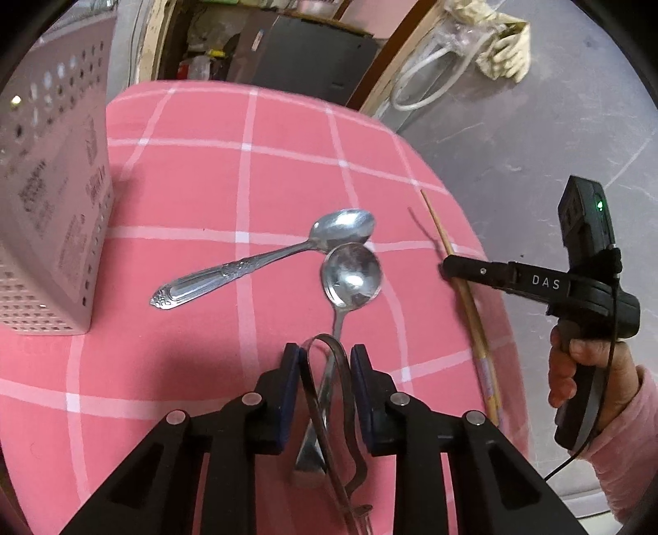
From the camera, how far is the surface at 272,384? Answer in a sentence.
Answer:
I'd estimate 3.5 inches.
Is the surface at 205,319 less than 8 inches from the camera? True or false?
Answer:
true
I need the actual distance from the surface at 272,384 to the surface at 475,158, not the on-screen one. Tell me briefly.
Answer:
roughly 29.6 inches
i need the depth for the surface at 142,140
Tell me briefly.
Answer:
6.1 inches, roughly.
